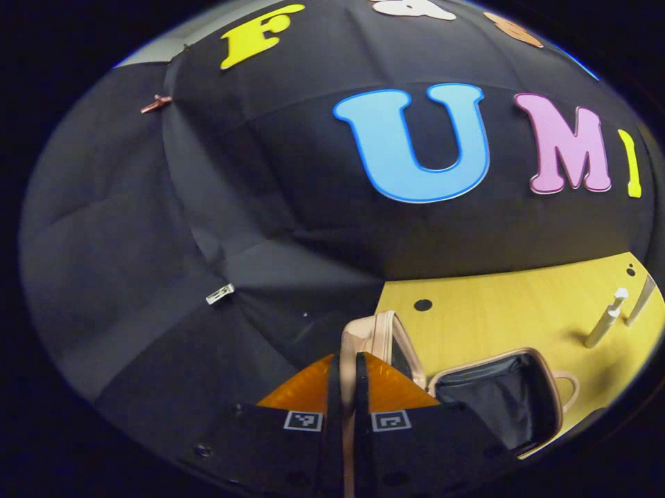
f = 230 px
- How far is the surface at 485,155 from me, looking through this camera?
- Approx. 35.1 cm.
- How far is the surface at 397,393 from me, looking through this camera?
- Approx. 7.7 cm.
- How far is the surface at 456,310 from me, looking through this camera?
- Approx. 51.5 cm.
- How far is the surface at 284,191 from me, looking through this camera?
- Approx. 52.7 cm.
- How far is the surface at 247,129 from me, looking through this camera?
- Approx. 44.0 cm.
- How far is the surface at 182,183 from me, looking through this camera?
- Approx. 50.9 cm.
